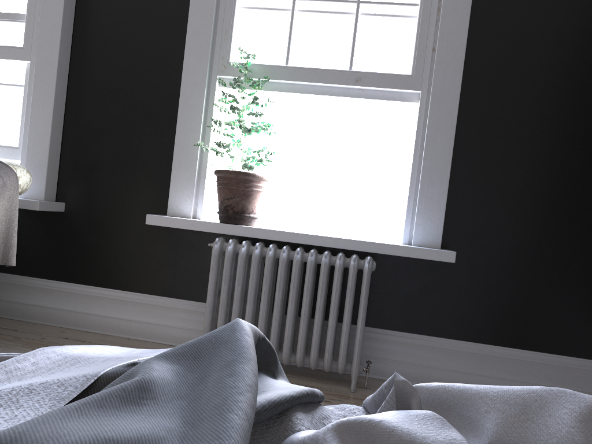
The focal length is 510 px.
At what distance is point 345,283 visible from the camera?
3.48 meters

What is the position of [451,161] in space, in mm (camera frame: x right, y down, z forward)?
(978, -445, 3230)

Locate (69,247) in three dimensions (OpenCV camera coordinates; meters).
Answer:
(-1.67, 0.11, 3.79)

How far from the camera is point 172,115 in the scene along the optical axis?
3656 mm

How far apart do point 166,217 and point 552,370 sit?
2.67m

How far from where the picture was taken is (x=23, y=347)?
10.5 ft

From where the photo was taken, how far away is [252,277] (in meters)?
3.18

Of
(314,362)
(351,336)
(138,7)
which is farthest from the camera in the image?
(138,7)

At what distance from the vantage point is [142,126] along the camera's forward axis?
369cm

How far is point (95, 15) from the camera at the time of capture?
3736 mm

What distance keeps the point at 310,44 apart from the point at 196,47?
769mm

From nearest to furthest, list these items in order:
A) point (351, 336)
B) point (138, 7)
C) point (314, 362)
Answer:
1. point (314, 362)
2. point (351, 336)
3. point (138, 7)

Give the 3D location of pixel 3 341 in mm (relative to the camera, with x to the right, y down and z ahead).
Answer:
(-1873, 698, 3279)

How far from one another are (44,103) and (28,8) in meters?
0.71

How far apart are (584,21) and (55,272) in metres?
4.00

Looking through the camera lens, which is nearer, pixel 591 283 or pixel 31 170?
pixel 591 283

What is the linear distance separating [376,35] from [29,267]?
3008 mm

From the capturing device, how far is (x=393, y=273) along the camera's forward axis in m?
3.43

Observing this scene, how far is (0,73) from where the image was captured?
3829 millimetres

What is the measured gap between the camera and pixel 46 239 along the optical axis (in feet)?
12.5

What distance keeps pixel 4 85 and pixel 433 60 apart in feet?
10.2

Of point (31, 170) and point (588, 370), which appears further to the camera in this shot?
point (31, 170)

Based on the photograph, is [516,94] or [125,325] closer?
[516,94]
